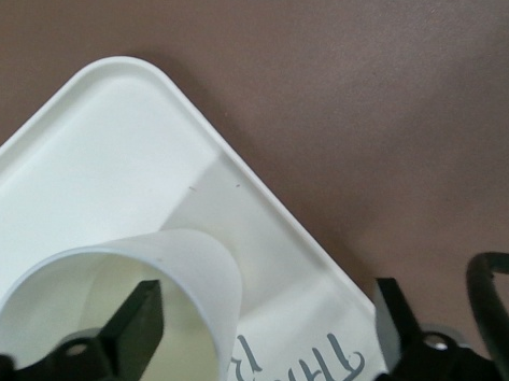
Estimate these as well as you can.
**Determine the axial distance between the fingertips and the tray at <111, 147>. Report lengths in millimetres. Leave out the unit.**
53

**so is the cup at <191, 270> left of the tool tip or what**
yes

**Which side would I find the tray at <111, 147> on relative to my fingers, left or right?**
left

